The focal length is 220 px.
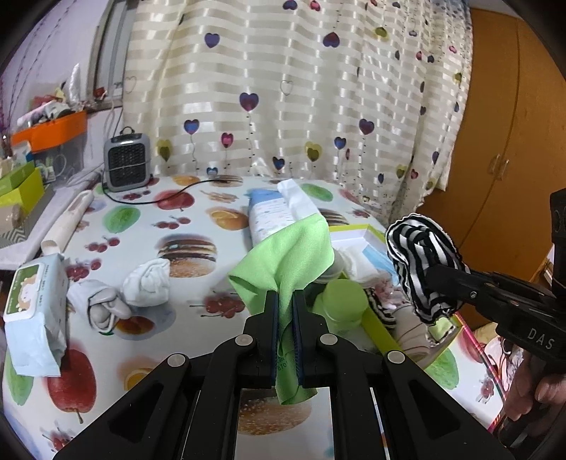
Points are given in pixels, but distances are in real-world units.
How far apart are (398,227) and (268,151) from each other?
63.6cm

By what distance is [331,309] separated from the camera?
213mm

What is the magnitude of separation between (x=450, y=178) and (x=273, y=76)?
913 mm

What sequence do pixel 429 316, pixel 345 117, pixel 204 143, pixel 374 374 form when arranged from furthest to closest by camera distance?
pixel 345 117, pixel 204 143, pixel 429 316, pixel 374 374

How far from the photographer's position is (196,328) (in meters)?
0.218

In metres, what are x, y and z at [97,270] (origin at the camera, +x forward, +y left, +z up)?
(0.233, 0.273, -0.044)

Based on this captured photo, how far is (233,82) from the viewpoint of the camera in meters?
0.515

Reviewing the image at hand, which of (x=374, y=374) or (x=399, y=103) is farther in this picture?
(x=399, y=103)

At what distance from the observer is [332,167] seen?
763 millimetres

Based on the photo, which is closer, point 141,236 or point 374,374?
point 374,374

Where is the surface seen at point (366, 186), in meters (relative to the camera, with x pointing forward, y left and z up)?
(0.903, -0.377, 0.240)

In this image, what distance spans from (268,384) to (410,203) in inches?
43.89

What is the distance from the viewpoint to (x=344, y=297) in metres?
0.221

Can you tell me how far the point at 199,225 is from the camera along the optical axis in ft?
1.211

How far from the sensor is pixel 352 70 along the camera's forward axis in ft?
1.708

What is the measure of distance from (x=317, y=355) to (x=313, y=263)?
6.9cm

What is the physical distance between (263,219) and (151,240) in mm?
190

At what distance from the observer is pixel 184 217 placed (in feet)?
1.244

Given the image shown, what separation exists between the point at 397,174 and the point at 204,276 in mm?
973

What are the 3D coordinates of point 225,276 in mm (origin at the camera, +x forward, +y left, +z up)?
(290, 78, -49)

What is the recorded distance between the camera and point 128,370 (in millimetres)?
152

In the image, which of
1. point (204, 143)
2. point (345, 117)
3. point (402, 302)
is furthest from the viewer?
point (345, 117)

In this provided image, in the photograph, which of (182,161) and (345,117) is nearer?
(182,161)
